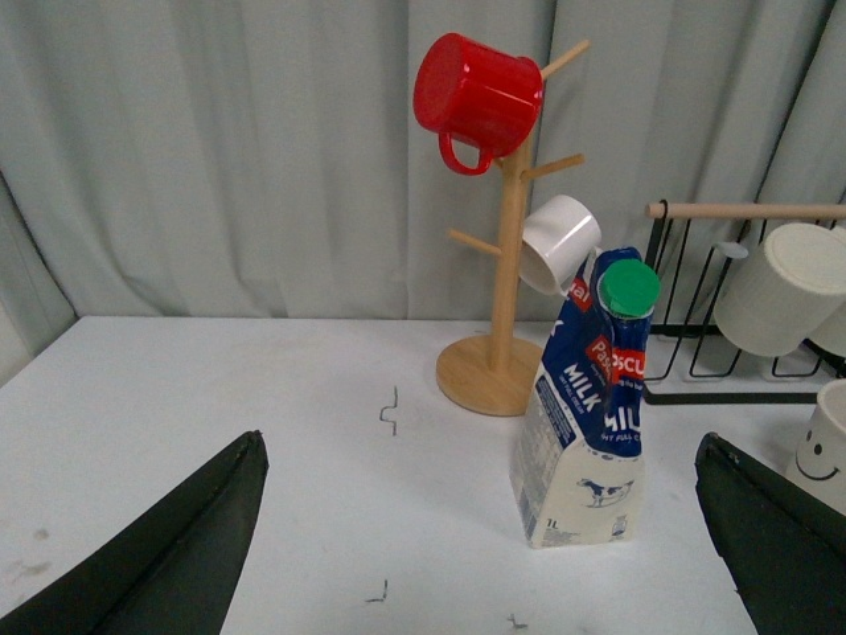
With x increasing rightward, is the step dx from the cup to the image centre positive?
no
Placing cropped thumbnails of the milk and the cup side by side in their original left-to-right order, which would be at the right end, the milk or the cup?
the cup
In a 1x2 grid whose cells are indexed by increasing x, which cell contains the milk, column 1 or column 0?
column 1
